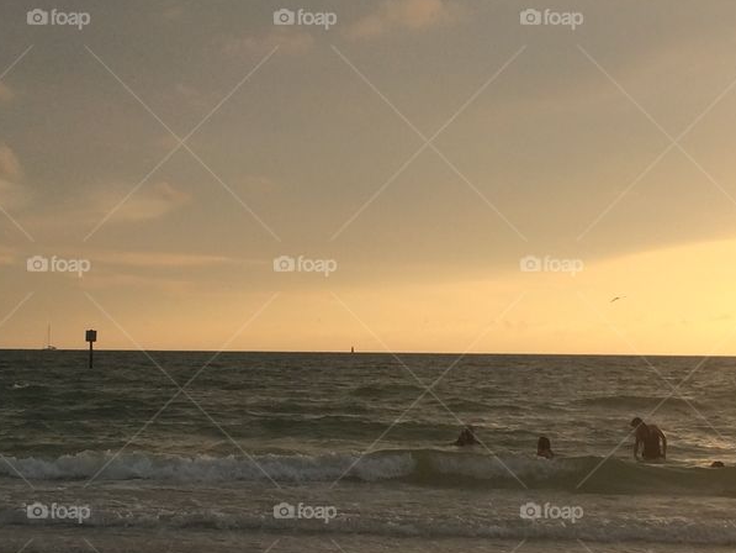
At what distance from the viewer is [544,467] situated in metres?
23.7

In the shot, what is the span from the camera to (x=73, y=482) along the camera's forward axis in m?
21.3

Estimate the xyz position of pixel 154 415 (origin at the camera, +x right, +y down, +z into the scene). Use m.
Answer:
(-8.01, 5.21, 36.74)

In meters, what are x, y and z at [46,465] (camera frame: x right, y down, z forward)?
(-7.68, 4.52, 23.05)

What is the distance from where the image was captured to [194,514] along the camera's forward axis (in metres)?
14.9

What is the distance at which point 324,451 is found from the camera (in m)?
29.2

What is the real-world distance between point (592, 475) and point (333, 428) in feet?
42.1

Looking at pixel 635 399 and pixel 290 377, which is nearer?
pixel 635 399

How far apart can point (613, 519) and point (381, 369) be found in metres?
61.1

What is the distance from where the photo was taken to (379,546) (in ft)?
42.6

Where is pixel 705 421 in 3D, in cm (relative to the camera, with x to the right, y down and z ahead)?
(1369, 595, 4162)

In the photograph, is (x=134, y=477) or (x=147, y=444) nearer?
(x=134, y=477)

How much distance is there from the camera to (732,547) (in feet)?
46.5

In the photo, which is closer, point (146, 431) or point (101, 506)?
point (101, 506)

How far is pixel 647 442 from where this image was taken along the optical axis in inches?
1022

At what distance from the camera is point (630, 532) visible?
48.0ft

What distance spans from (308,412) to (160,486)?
19.4 m

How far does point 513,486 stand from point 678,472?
4.06 m

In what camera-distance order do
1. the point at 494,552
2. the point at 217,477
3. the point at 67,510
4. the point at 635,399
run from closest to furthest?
the point at 494,552
the point at 67,510
the point at 217,477
the point at 635,399

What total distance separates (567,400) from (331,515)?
3561cm

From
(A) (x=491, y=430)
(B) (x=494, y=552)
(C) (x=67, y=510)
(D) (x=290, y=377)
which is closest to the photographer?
(B) (x=494, y=552)

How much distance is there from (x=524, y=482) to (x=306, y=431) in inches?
501

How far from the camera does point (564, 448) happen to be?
1240 inches
